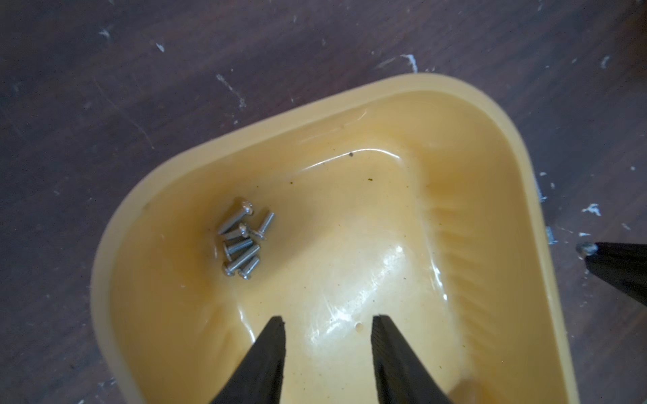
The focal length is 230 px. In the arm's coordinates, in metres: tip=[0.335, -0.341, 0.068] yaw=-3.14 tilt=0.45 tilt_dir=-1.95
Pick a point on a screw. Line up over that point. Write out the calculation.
Screw: at (246, 209)
Going straight down, the gripper lands at: (312, 278)
Error right in the picture ~ -0.040 m
Error up in the picture ~ 0.043 m
Picture right, in the arm's axes = (cos(yaw), sin(yaw)) = (cos(-3.14), sin(-3.14)) = (-1.000, -0.002)
Picture up, in the arm's axes = (-sin(yaw), cos(yaw)) = (0.002, -1.000)
Move = error right * picture right + error up * picture up = -0.040 * (-1.000, -0.002) + 0.043 * (0.002, -1.000) = (0.040, -0.043) m
Goal = tip + move = (0.335, -0.341) + (0.040, -0.043) = (0.375, -0.384) m
Distance to move = sqrt(0.040**2 + (-0.043)**2) = 0.059 m
Already lined up (within 0.02 m)? 0.059 >= 0.02, so no
